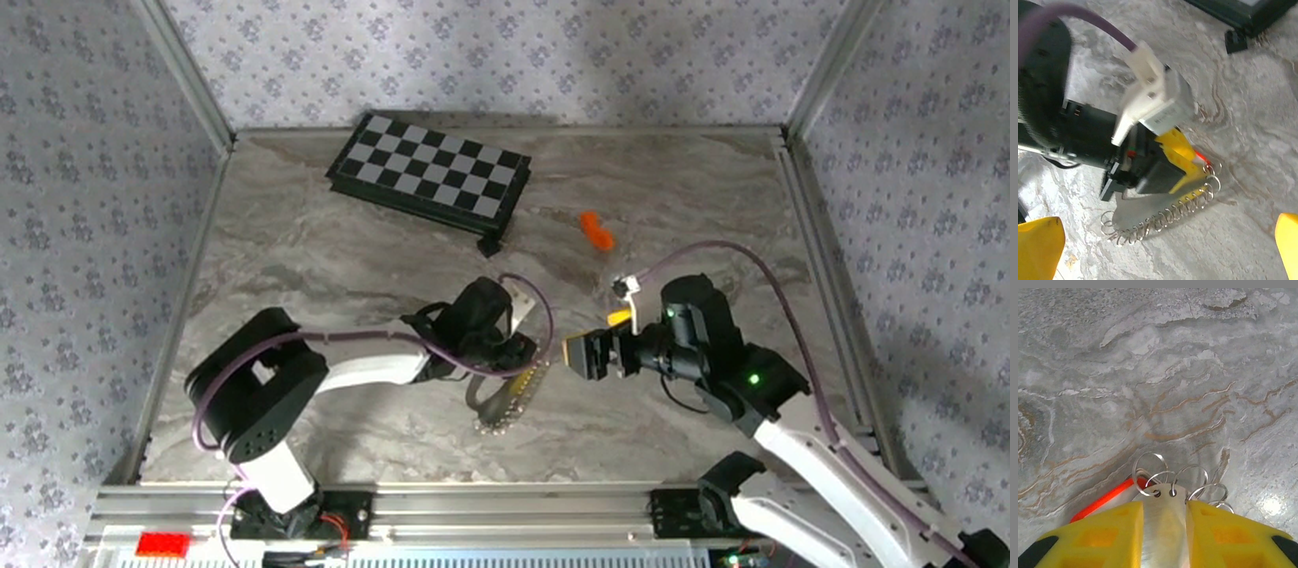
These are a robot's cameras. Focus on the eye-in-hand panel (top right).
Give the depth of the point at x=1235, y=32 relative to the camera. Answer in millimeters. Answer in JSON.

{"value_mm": 350}

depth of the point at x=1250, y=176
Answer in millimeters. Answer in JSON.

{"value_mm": 267}

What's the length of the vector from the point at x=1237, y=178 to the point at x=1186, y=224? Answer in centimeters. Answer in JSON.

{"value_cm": 8}

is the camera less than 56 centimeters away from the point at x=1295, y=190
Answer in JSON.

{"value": true}

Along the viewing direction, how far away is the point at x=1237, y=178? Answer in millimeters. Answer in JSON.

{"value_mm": 273}

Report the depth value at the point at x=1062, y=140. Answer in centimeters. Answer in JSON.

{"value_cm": 20}

